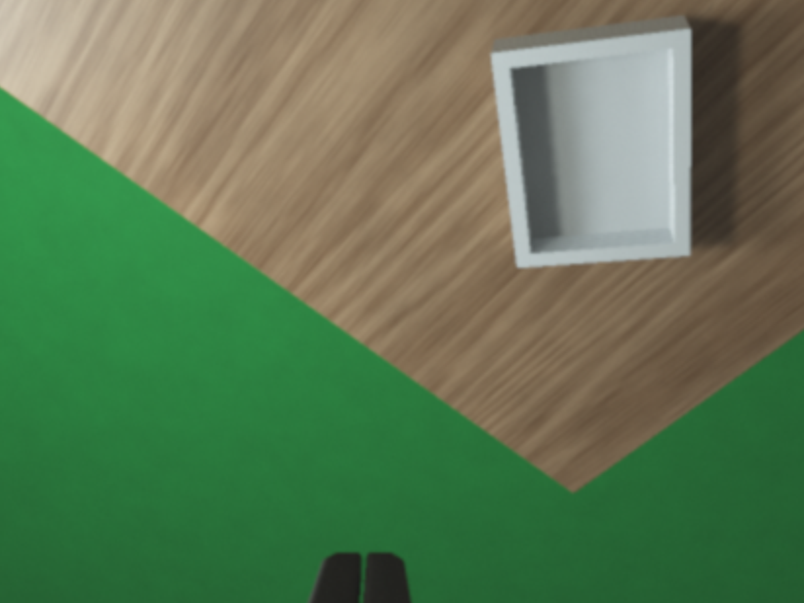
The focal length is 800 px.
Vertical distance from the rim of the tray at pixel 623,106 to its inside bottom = 1.9 cm
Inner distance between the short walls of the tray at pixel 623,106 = 10.9 cm
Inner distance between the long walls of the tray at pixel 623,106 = 8.1 cm
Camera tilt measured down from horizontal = 56°
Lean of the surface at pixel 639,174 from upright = 90°
